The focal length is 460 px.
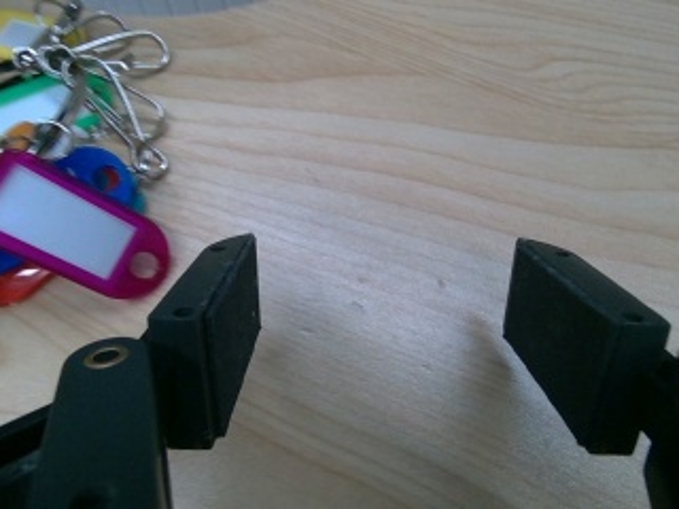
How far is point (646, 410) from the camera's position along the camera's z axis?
0.068m

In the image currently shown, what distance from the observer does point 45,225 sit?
0.105 meters

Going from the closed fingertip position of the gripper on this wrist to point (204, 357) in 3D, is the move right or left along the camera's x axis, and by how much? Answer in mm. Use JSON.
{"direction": "left", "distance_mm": 30}

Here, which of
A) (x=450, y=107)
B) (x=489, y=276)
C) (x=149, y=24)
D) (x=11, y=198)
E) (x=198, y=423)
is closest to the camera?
(x=198, y=423)

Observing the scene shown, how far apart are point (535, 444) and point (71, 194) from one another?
120 mm

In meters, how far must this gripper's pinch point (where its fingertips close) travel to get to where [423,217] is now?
0.028

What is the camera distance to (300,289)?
120 mm

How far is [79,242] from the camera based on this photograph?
0.356 ft

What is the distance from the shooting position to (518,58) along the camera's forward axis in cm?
16.0

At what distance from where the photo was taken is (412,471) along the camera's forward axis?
0.327 ft

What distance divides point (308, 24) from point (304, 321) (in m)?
0.115

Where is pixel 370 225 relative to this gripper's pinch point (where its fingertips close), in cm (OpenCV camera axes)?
(-0.2, -1.4, 1.7)

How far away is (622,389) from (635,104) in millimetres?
120

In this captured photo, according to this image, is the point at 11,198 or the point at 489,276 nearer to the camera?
the point at 11,198

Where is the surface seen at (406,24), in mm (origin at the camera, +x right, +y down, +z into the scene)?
(25, -85, 169)

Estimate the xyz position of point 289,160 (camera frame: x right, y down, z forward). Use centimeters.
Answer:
(-1.5, -2.9, 14.0)

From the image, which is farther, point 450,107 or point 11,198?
point 450,107

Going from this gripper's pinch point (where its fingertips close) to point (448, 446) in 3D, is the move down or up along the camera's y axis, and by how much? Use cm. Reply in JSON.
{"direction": "down", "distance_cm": 3.6}

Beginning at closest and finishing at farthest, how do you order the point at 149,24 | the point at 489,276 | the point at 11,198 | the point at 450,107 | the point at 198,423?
the point at 198,423 < the point at 11,198 < the point at 489,276 < the point at 450,107 < the point at 149,24

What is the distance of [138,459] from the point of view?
0.048 metres

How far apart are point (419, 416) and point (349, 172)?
7.1cm

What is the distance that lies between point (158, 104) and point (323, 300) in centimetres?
8.3

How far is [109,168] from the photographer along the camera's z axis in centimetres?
12.4

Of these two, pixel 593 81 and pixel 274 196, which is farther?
pixel 593 81

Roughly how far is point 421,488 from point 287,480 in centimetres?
2.9

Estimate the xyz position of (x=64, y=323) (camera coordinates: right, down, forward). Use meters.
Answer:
(-0.069, 0.017, 0.116)

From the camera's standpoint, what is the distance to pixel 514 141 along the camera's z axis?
14.3 centimetres
